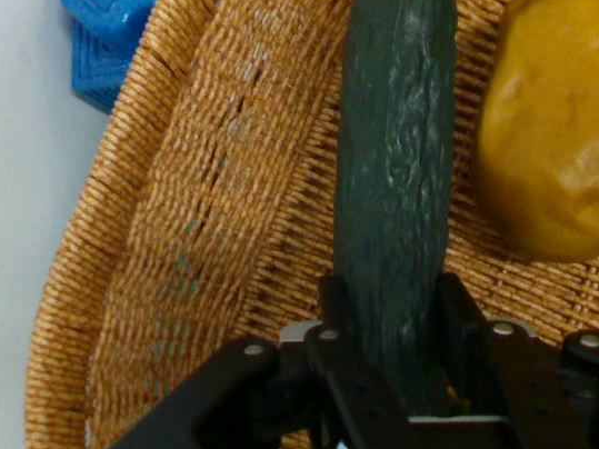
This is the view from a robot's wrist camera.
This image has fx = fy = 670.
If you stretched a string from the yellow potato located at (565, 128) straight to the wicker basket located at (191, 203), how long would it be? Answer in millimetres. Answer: 136
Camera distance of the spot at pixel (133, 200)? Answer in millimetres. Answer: 241
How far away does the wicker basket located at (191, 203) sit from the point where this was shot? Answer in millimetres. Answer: 263
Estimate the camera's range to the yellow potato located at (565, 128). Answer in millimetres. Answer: 214
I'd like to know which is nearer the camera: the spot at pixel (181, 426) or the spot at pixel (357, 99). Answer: spot at pixel (181, 426)
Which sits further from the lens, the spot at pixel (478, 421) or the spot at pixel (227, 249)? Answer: spot at pixel (227, 249)
